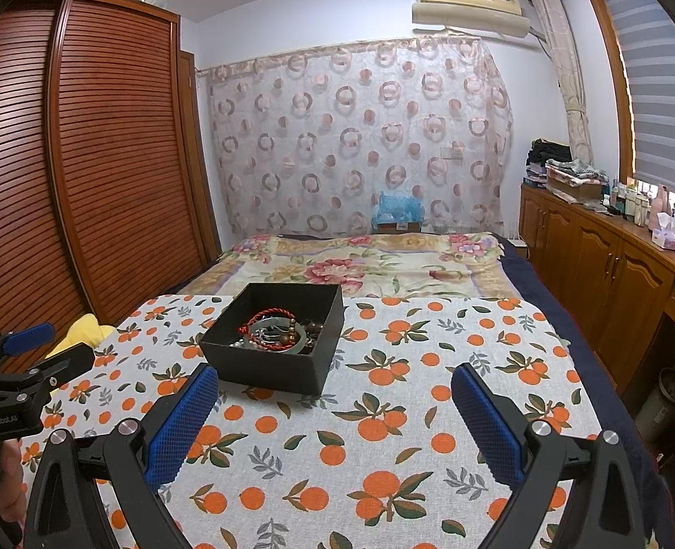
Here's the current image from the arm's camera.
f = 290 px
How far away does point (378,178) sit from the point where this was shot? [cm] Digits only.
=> 203.0
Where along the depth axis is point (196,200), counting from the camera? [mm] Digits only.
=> 1307
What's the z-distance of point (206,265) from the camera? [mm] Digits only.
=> 1394
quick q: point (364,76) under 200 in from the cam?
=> Yes
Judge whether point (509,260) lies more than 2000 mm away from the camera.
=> No
